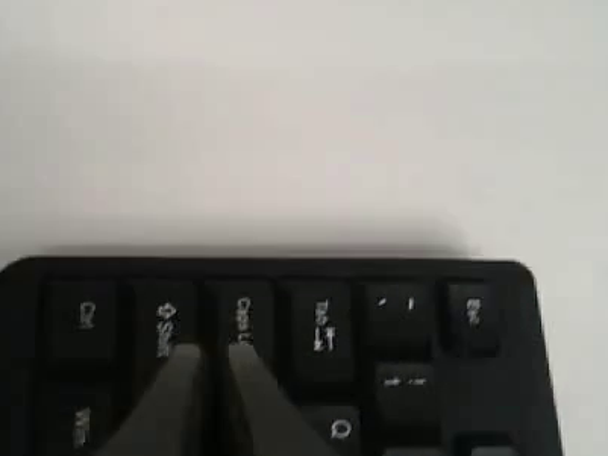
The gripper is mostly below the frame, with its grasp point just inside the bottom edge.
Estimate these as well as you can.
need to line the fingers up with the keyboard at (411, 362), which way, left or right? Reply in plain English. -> Aligning the TCP with the keyboard requires a shift to the right.
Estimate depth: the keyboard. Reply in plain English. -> From the viewpoint of this photo, the keyboard is 17.9 centimetres away.
